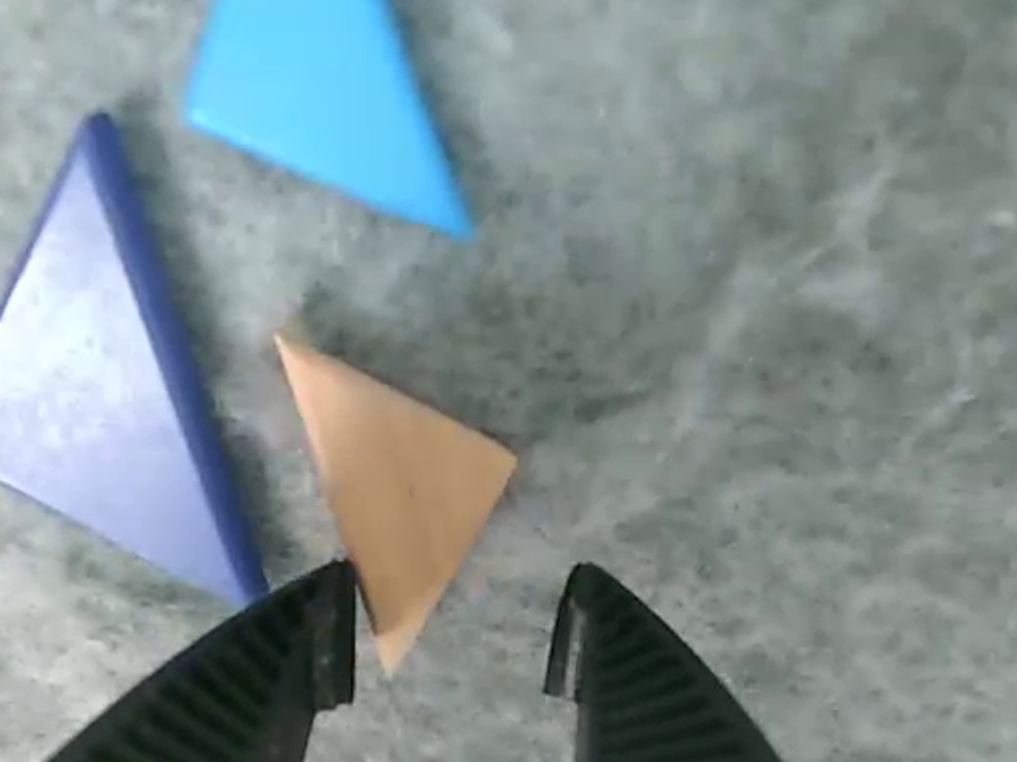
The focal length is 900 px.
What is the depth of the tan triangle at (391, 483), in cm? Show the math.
True size ≈ 2.5 cm
Edges: (328, 505), (503, 445)
Size in pixels = √((503 - 328)² + (505 - 445)²) = 185 px
Depth = focal length × true size / size in pixels = 900 × 2.5 / 185 = 12.2 cm
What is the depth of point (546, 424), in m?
0.122
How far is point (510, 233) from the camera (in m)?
0.111
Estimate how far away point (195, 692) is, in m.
0.099
